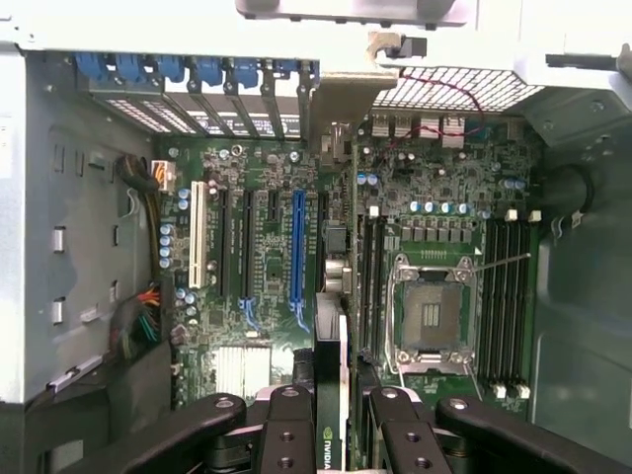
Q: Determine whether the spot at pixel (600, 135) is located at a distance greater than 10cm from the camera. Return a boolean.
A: True
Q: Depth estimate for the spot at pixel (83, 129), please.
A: 22.2cm.
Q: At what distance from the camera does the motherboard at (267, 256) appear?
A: 32.6cm.
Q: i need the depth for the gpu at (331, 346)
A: 12.8cm.
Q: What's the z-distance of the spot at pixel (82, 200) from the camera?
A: 22.5cm.
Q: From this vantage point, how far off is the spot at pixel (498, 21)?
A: 34.4cm.
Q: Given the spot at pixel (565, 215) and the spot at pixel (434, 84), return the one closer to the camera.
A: The spot at pixel (434, 84).
